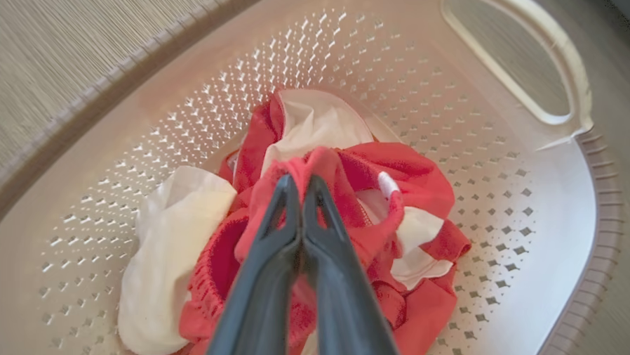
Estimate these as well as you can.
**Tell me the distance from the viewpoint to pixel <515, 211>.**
Approx. 23.2 centimetres

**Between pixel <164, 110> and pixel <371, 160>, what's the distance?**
Approx. 13.0 centimetres

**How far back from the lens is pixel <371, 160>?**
Approx. 23.0 centimetres

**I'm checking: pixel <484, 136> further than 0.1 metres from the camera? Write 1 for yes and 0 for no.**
1

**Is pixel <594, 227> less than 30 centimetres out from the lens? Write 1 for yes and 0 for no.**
1

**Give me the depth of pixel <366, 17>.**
Approx. 20.7 centimetres

